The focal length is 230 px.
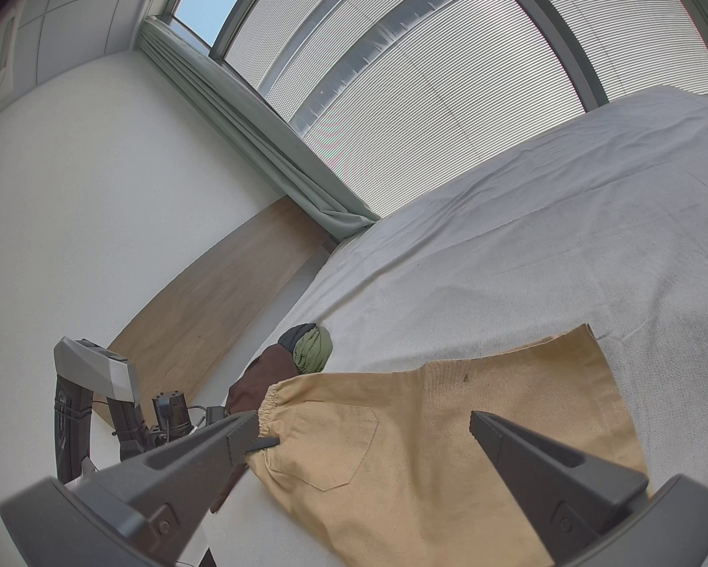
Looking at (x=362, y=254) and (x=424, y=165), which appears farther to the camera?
(x=424, y=165)

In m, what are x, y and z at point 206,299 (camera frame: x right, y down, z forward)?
(-0.646, 0.060, 0.903)

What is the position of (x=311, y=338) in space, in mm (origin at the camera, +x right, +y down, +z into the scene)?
(-106, 135, 553)

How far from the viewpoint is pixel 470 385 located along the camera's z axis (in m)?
0.20

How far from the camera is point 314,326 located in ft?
2.07

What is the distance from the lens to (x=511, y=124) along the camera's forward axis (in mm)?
787

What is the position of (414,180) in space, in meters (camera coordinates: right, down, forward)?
(0.315, -0.548, 1.139)

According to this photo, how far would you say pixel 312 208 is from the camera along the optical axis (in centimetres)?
129.5

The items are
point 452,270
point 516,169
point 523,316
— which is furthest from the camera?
point 516,169

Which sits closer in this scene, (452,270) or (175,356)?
(452,270)

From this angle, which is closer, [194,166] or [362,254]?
[362,254]

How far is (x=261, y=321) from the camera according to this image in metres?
1.04

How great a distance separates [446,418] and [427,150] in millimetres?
1182

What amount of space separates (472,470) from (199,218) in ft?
4.38

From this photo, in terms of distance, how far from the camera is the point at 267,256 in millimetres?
1169

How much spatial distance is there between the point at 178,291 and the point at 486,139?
60.43 inches

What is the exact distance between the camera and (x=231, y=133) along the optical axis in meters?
1.15

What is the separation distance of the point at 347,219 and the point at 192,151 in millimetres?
1029

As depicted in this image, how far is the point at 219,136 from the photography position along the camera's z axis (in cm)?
122.8

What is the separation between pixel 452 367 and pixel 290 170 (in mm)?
1327

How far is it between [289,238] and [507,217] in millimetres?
1130

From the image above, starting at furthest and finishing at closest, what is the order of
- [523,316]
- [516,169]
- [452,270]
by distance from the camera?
[516,169]
[452,270]
[523,316]

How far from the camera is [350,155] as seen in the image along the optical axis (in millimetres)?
1173
